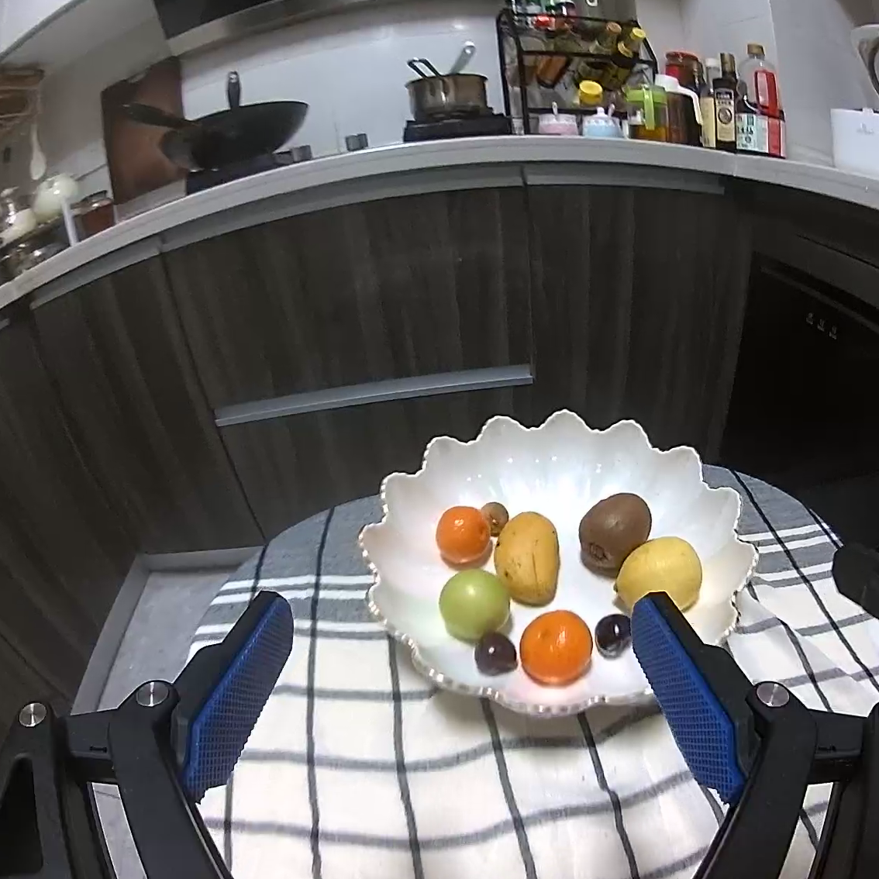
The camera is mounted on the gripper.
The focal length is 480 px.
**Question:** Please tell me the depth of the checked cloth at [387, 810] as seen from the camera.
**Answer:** It's about 23.0 centimetres away.

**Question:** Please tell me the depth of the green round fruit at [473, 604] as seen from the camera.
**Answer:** It's about 30.1 centimetres away.

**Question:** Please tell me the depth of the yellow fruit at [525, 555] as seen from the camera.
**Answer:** It's about 34.2 centimetres away.

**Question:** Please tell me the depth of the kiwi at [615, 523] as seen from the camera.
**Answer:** It's about 33.2 centimetres away.

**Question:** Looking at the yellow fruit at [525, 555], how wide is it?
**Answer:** Probably around 4.8 centimetres.

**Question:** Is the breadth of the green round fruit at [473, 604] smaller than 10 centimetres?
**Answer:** yes

